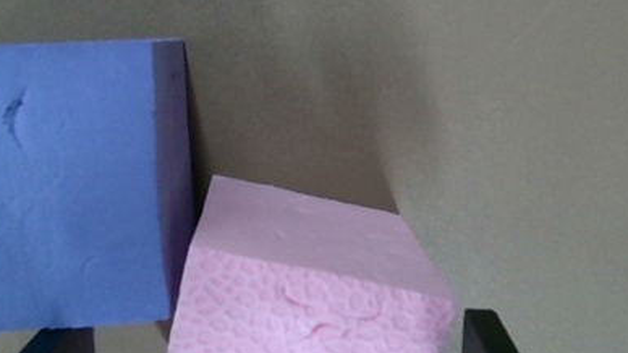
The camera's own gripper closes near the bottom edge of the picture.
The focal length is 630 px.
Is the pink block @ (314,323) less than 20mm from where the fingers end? No
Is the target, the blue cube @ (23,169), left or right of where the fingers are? left
